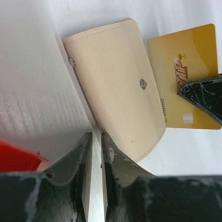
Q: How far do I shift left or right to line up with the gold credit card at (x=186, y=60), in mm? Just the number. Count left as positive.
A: -74
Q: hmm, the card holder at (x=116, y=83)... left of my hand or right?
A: right
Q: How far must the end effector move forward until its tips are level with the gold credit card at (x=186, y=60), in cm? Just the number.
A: 5.4
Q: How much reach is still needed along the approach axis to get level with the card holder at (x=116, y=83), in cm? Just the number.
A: 3.2
